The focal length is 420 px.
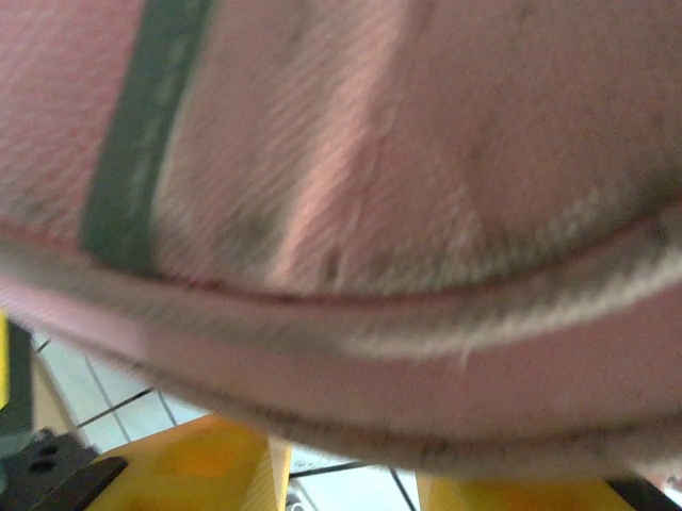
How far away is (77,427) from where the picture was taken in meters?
0.488

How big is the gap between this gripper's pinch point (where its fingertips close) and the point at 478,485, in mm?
40

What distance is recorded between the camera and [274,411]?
62 mm

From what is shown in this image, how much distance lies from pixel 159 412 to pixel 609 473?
390mm

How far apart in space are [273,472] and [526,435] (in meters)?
0.043

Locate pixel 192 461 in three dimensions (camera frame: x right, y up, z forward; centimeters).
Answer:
(-2.6, -3.5, 7.2)

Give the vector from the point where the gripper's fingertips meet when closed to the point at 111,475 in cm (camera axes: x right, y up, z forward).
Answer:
(-3.5, 0.3, -3.3)

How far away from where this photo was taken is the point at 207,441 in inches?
2.79

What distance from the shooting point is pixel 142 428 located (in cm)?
40.0

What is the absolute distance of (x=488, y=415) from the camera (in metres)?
0.056

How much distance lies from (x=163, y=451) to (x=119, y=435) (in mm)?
445

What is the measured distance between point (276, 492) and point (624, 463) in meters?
0.056

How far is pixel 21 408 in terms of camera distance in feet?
0.372

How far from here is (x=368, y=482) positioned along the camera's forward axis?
256 millimetres

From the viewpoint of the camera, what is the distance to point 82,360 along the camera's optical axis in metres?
0.430

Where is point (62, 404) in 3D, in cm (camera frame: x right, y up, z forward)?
(-33.1, -17.1, 49.5)

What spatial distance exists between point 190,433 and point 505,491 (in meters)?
0.051

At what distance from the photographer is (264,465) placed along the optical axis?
67mm

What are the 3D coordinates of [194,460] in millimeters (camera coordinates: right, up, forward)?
(-25, -35, 72)

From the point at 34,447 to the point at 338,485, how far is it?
185 mm

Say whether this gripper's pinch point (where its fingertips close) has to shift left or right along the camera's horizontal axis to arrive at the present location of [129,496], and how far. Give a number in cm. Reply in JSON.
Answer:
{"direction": "left", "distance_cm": 3.1}
